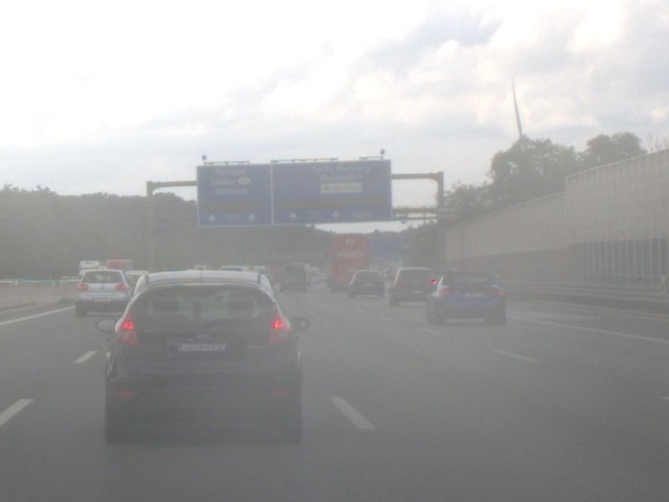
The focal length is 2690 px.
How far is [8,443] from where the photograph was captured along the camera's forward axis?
22.2 m

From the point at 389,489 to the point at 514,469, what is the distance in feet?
6.70

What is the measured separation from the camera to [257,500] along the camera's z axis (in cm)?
1713

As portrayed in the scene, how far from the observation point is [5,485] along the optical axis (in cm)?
1839

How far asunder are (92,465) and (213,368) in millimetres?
1198

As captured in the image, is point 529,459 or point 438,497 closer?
point 438,497

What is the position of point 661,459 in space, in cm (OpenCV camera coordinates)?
(247, 157, 2049)

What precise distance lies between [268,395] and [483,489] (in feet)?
10.5

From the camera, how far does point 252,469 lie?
1961 centimetres

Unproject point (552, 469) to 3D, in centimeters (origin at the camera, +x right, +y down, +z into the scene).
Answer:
(158, 157, 1959)

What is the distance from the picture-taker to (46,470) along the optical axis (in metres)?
19.4

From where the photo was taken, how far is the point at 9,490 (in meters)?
17.7

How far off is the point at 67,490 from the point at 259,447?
3.49 m

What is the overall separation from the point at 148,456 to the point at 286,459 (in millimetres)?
1112

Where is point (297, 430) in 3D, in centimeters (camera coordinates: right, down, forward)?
(-29, 140, 2113)

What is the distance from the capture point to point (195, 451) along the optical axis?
21191mm

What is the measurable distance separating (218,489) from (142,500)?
0.78 metres

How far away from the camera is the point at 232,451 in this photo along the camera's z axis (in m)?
21.2

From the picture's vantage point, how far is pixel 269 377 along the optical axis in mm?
20661
